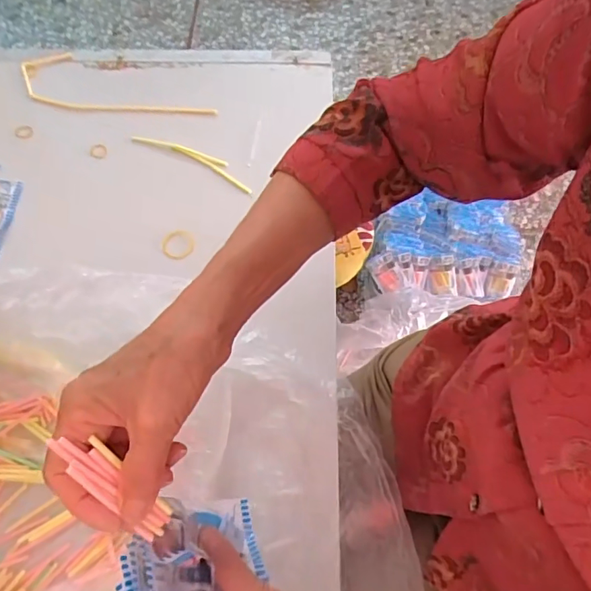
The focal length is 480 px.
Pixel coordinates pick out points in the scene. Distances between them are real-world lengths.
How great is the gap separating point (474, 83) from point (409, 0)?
2.100m

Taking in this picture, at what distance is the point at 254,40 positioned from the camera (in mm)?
1865

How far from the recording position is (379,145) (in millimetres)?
327

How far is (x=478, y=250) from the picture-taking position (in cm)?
110.9

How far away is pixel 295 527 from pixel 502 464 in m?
0.172

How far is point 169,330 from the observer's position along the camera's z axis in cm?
25.2

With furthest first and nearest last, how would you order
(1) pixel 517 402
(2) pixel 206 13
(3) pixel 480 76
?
(2) pixel 206 13, (1) pixel 517 402, (3) pixel 480 76

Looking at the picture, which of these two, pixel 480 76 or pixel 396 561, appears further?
pixel 396 561

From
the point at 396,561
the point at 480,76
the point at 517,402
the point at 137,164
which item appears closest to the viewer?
the point at 480,76

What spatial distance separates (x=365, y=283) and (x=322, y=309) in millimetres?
794

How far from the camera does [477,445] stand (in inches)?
14.70

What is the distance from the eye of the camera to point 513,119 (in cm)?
26.3

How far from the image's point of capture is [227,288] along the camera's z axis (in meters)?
0.266

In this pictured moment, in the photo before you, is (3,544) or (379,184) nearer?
(379,184)

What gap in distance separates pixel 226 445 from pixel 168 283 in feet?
0.485

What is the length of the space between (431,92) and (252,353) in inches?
10.05

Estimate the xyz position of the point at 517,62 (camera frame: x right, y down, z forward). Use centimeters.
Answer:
(11.6, -12.1, 25.2)

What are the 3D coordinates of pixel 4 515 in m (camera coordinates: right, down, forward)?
(-0.246, 0.186, 0.406)

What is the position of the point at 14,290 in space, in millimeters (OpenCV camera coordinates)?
(-203, -4, 347)

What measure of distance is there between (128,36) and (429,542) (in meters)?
1.945

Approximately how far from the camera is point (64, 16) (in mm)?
1786

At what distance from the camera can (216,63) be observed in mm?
667

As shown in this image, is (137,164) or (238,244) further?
(137,164)
